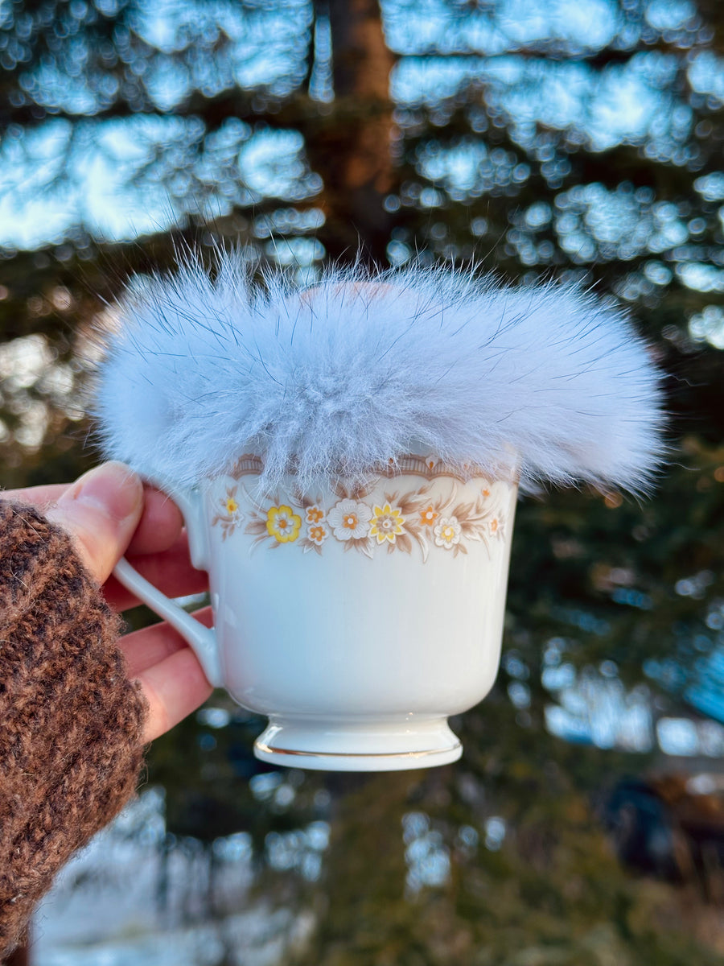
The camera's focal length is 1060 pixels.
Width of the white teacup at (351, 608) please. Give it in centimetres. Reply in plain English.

About 10 centimeters.

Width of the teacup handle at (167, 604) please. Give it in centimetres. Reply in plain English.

About 2 centimeters.

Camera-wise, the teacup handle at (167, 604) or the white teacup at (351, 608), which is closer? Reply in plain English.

The white teacup is in front.

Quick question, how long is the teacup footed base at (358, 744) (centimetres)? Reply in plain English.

It measures roughly 6 centimeters.

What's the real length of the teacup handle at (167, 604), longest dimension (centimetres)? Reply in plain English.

6 centimeters end to end.

